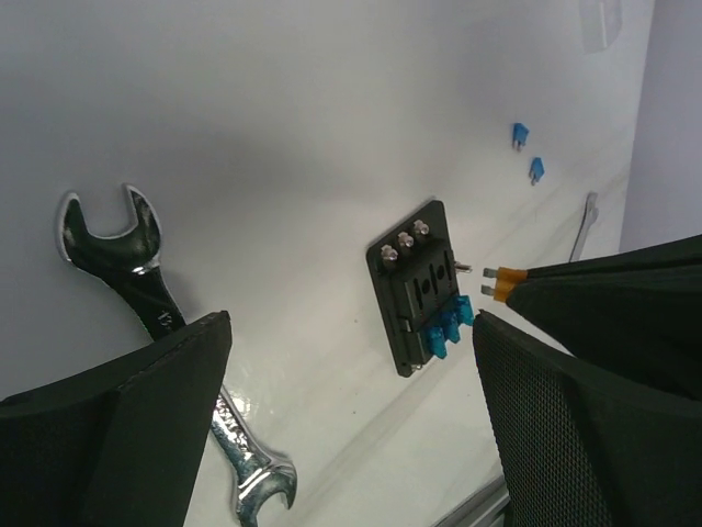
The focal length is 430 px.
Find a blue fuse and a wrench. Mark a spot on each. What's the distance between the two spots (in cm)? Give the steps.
Blue fuse: at (464, 310), depth ≈ 25.0 cm
Wrench: at (125, 260), depth ≈ 13.3 cm
Difference in the image plane ≈ 13.9 cm
Depth difference = 25.0 - 13.3 = 11.7 cm
Straight-line distance = √(difference in the image plane² + depth difference²) = √(13.9² + 11.7²) = 18.2 cm
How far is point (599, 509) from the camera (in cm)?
7.5
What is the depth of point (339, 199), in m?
0.202
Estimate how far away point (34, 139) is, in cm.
11.5
